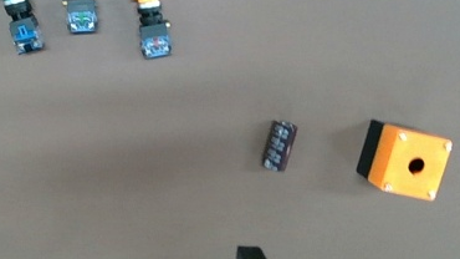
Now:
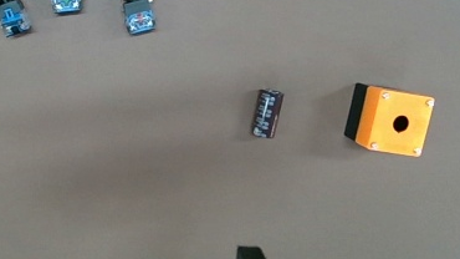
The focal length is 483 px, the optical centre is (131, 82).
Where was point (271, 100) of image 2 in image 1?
[284, 132]
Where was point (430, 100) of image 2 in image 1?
[448, 143]
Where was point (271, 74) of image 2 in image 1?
[286, 106]
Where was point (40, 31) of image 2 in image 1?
[53, 49]
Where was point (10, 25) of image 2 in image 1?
[23, 42]
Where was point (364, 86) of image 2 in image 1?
[380, 124]
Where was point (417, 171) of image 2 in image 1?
[430, 215]
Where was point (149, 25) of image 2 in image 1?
[165, 50]
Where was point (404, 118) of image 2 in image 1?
[420, 161]
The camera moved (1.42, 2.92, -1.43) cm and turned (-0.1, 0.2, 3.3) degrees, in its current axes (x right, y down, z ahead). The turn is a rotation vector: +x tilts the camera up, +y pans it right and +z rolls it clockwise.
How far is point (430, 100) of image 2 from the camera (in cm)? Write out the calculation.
In image 1: (448, 143)
Lens distortion: too large to triangulate
Depth ≈ 60.4 cm
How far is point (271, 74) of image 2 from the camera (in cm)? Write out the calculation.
In image 1: (286, 106)
Lens distortion: small
Without the rotation = (286, 106) rotated by (0.1, -0.2, -3.3) degrees = (285, 96)
Disparity in y = 96 - 74 = 22 px
Pixels from centre = 96 - 82 = 14 px
Depth = (focal length × move down - pixels from centre × move ahead) / disparity = (483 × 2.92 - 14 × (-1.43)) / 22 = (1410.36 - (-20.02)) / 22 = 1430.38 / 22 = 65.0 cm
